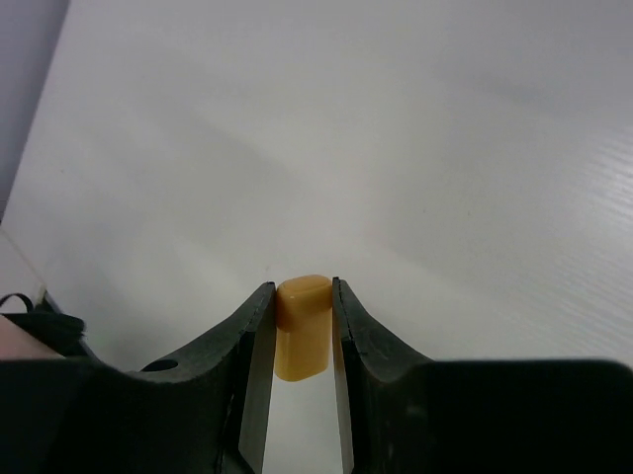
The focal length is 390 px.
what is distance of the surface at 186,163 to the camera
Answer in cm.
35 centimetres.
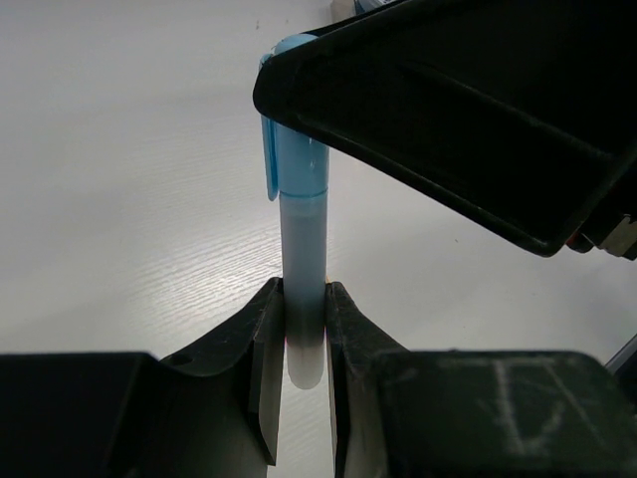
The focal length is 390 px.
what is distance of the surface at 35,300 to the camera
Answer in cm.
25 centimetres.
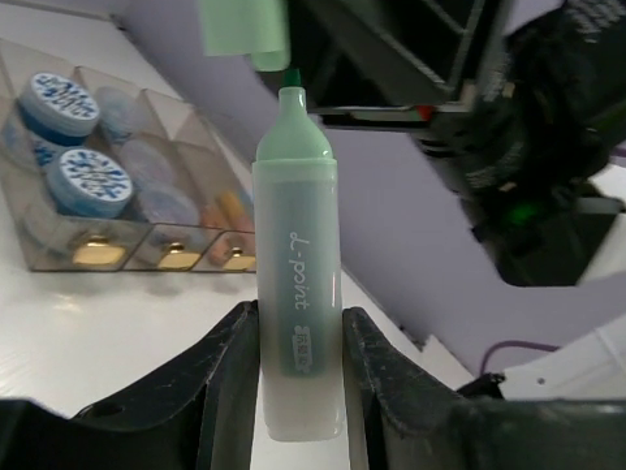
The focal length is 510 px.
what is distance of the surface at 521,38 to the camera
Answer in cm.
24 centimetres.
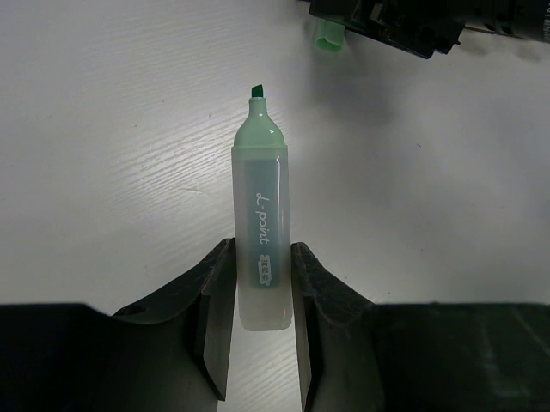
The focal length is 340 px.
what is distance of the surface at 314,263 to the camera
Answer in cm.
11 centimetres.
